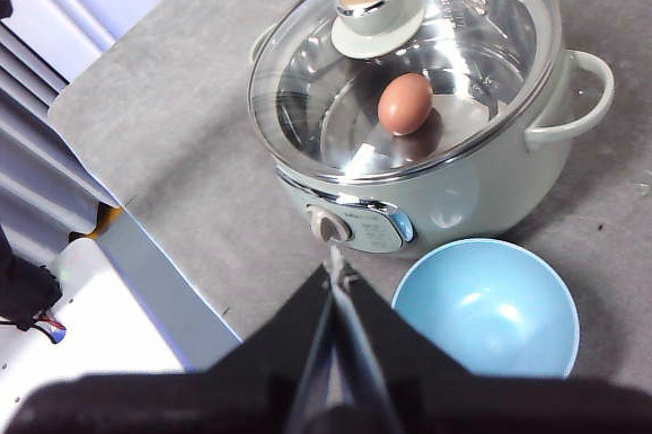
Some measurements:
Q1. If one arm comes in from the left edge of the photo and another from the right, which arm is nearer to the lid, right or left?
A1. right

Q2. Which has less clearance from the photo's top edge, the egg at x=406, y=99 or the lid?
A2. the lid

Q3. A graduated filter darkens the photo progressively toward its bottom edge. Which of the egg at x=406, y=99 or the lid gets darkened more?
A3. the egg

